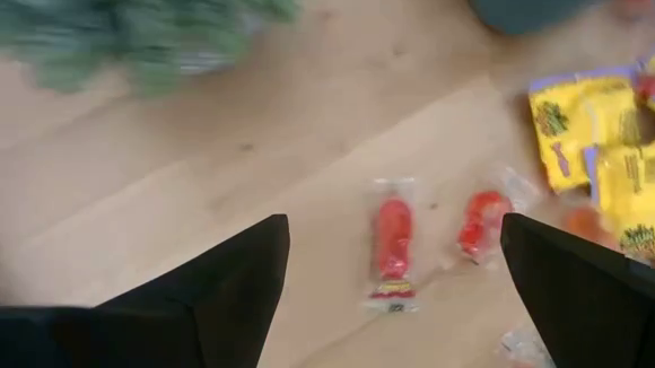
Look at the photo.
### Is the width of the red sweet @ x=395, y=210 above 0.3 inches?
Yes.

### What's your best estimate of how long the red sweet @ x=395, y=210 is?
Approx. 2 inches.

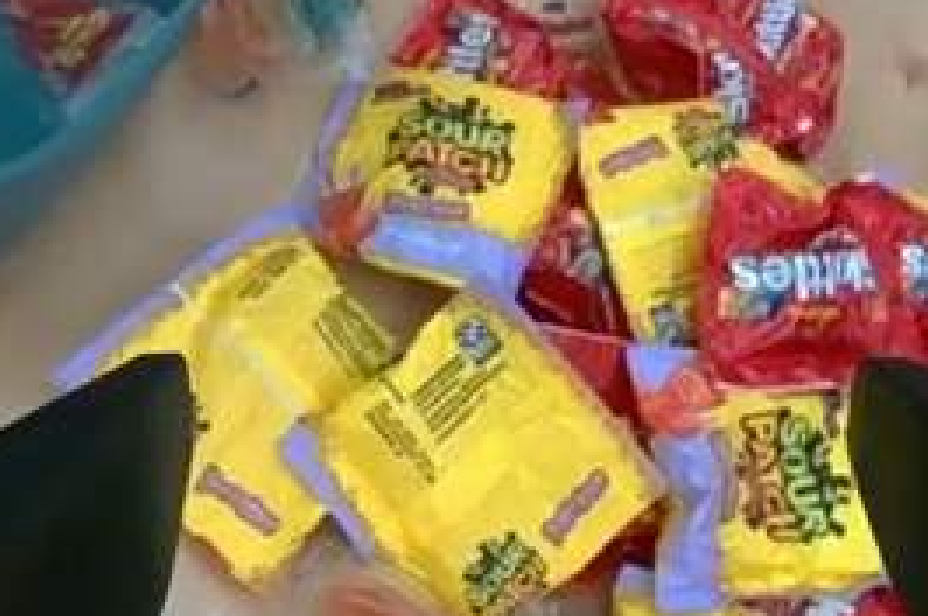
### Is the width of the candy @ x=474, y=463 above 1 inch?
Yes.

